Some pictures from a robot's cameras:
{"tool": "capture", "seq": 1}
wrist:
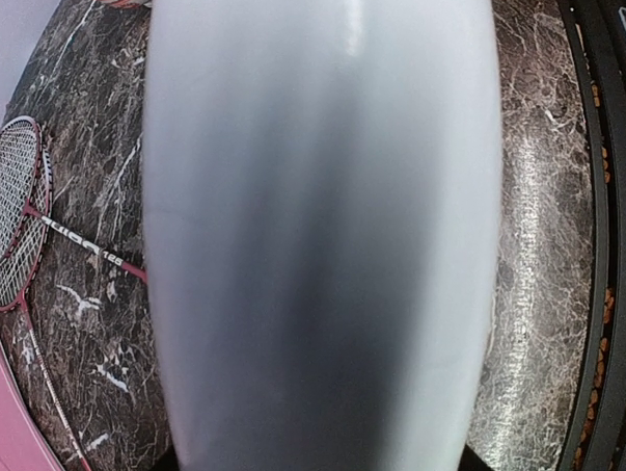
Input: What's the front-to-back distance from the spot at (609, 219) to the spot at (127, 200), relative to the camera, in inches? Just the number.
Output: 3.9
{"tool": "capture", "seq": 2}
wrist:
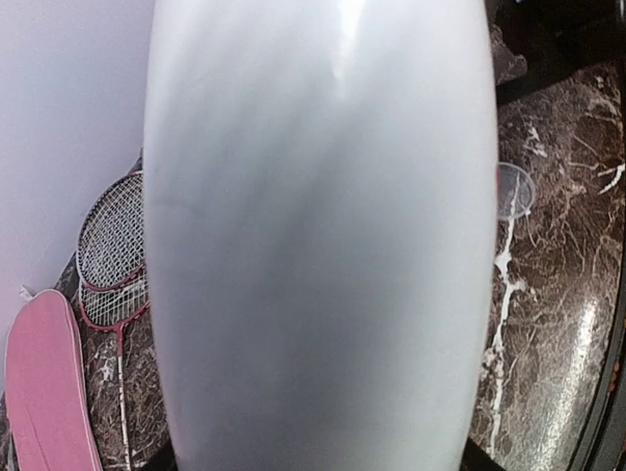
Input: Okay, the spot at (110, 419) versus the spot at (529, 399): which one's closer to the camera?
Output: spot at (529, 399)
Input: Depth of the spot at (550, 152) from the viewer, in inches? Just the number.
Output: 12.1
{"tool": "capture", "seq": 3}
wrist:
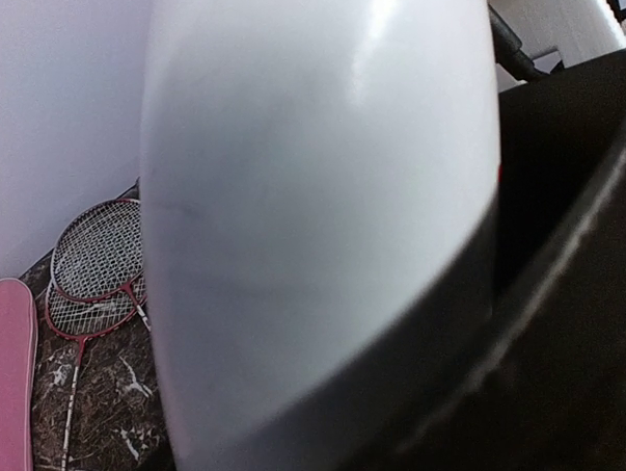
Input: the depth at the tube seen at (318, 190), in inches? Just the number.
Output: 1.7
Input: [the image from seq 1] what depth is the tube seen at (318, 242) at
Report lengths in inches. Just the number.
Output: 1.8
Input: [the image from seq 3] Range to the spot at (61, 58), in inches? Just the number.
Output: 16.8
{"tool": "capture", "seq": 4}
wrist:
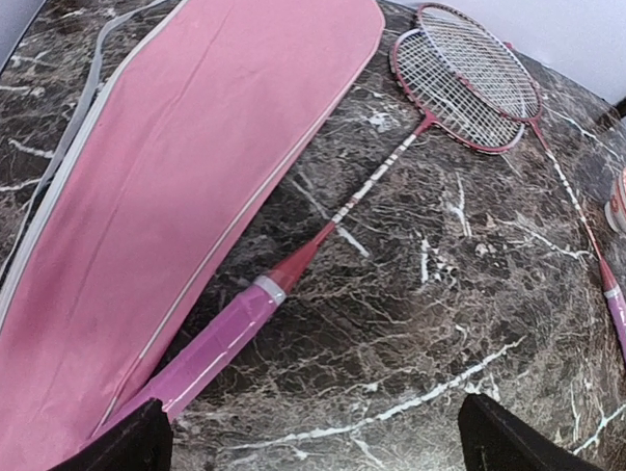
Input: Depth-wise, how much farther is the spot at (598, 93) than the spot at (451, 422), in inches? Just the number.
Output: 13.9
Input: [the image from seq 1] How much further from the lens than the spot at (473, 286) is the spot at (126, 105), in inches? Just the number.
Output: 9.4
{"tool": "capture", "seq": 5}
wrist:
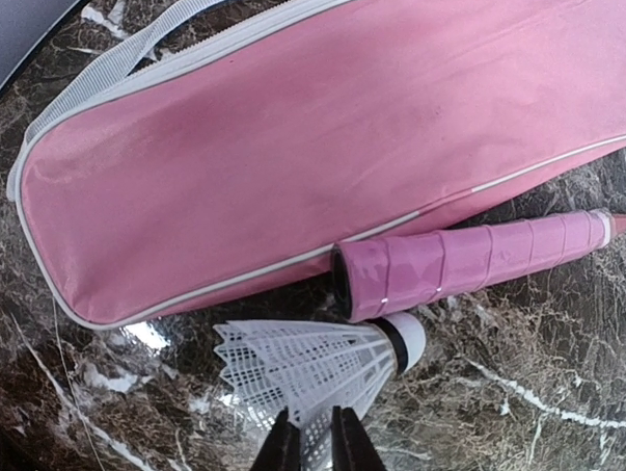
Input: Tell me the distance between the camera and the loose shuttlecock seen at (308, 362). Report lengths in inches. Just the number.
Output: 4.5
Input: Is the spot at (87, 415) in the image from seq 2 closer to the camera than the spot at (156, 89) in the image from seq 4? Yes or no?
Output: no
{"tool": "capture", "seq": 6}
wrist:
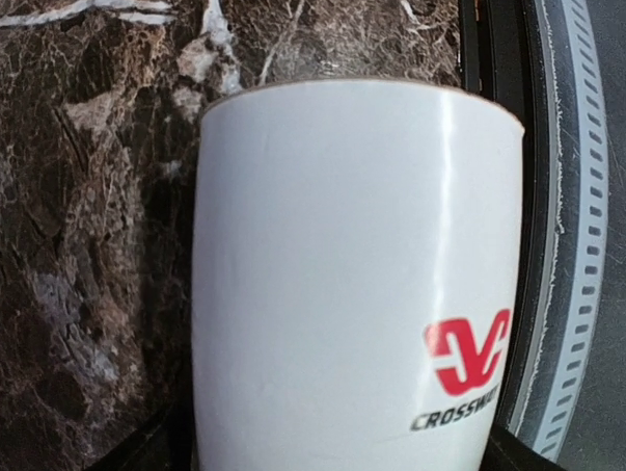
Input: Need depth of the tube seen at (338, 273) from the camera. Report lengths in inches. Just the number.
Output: 2.1
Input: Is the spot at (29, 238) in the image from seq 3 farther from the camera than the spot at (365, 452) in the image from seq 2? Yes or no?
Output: yes
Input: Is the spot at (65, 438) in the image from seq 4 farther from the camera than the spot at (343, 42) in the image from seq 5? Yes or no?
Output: yes
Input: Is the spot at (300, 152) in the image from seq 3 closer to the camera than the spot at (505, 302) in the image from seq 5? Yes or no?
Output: yes
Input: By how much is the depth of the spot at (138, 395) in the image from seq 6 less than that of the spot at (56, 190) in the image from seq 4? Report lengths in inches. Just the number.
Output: 4.7
